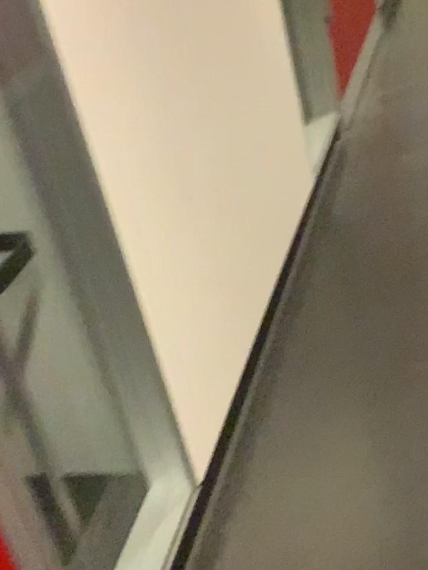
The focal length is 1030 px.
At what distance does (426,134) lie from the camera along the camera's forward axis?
3249 millimetres

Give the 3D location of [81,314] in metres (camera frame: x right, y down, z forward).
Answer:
(-0.22, 0.05, 1.73)

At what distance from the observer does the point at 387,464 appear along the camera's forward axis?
79.0 inches

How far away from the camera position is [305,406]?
7.29ft

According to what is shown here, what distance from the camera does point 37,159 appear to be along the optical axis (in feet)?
5.19

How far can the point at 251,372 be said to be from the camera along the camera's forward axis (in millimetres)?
2363

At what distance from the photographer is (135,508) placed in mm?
1890

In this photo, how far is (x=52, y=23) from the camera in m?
1.54

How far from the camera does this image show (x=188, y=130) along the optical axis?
2101mm

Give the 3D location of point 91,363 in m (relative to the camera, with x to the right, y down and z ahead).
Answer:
(-0.21, 0.13, 1.80)

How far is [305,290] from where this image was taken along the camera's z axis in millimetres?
2608
